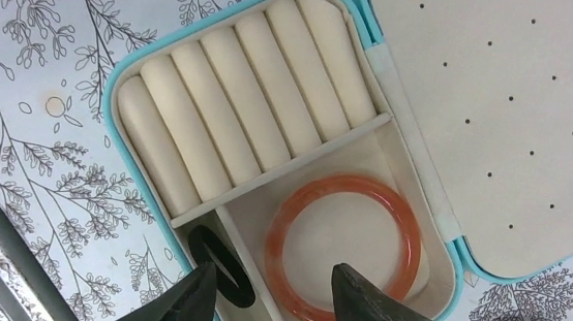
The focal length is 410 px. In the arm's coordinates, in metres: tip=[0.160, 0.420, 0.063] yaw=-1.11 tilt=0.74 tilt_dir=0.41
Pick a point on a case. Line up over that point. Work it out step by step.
Case: at (440, 145)
Going straight down, the gripper lands at: (272, 250)
Offset right in the image ~ 0.072 m
Offset up in the image ~ 0.048 m
Image right, in the arm's axes = (cos(yaw), sin(yaw)) = (cos(-1.11), sin(-1.11)) = (0.445, -0.896)
Image up, in the arm's axes = (-sin(yaw), cos(yaw)) = (0.896, 0.445)
Move = offset right * image right + offset up * image up = 0.072 * (0.445, -0.896) + 0.048 * (0.896, 0.445) = (0.075, -0.043) m
Goal = tip + move = (0.160, 0.420) + (0.075, -0.043) = (0.235, 0.377) m
Distance to move = sqrt(0.075**2 + (-0.043)**2) = 0.086 m
Lined up to begin with (within 0.02 m)? 0.086 >= 0.02, so no
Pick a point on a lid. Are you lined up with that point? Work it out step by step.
Lid: at (496, 52)
Going straight down, the gripper lands at: (272, 250)
Offset right in the image ~ 0.094 m
Offset up in the image ~ 0.086 m
Image right, in the arm's axes = (cos(yaw), sin(yaw)) = (cos(-1.11), sin(-1.11)) = (0.445, -0.896)
Image up, in the arm's axes = (-sin(yaw), cos(yaw)) = (0.896, 0.445)
Move = offset right * image right + offset up * image up = 0.094 * (0.445, -0.896) + 0.086 * (0.896, 0.445) = (0.119, -0.046) m
Goal = tip + move = (0.160, 0.420) + (0.119, -0.046) = (0.279, 0.374) m
Distance to move = sqrt(0.119**2 + (-0.046)**2) = 0.128 m
Lined up (within 0.02 m)? 0.128 >= 0.02, so no
